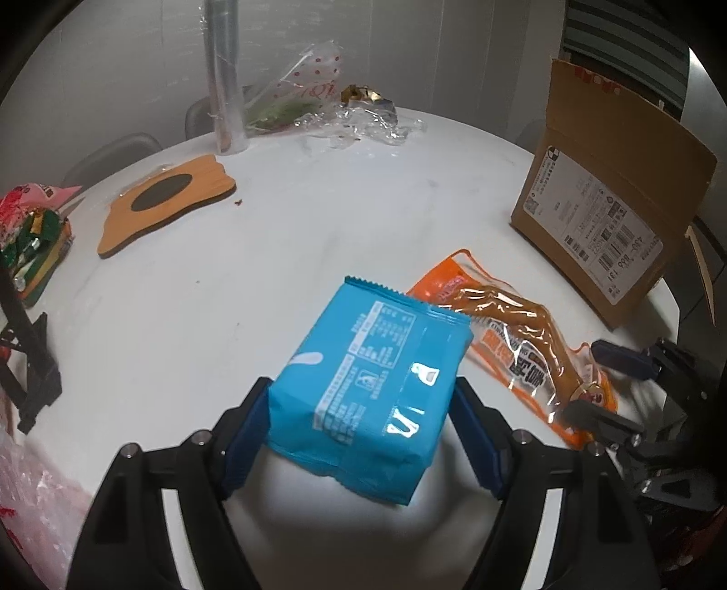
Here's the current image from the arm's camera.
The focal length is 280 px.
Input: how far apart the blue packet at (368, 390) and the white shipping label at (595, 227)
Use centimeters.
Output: 22.0 centimeters.
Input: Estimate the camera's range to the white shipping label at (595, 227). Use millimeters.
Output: 161 millimeters.
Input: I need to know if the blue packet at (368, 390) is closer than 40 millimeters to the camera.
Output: No.
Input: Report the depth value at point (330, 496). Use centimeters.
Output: 10.6 centimeters.
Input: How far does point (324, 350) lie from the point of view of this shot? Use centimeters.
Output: 11.0 centimeters.
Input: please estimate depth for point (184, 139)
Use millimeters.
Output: 706 millimeters.
